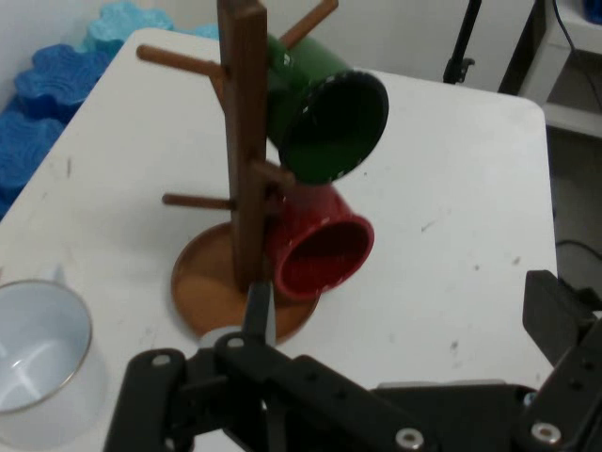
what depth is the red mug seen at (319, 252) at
The red mug seen at (319, 252) sits about 0.551 metres away.
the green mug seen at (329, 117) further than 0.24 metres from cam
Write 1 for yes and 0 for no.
1
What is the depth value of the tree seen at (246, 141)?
About 0.394 metres.
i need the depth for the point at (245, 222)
The point at (245, 222) sits about 0.464 metres away.
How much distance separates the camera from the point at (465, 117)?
Looks like 0.767 metres.
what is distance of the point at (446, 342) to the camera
Estimated at 0.553 metres.
